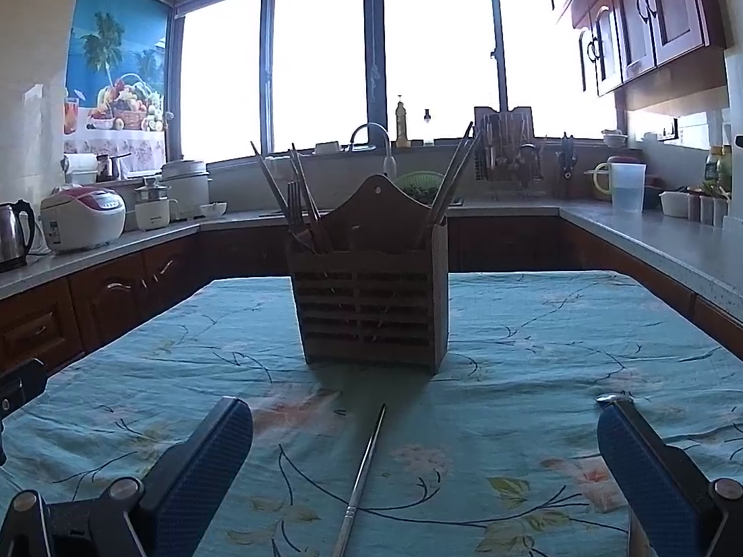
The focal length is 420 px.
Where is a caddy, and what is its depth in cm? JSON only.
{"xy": [371, 282], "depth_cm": 36.1}
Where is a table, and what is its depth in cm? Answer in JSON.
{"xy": [716, 357], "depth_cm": 33.3}
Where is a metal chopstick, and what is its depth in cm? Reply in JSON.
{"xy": [345, 525], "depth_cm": 19.1}
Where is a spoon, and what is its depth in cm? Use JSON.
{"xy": [639, 551], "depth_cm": 15.1}
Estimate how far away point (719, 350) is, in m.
0.347
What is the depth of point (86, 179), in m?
1.313
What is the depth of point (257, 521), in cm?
19.1
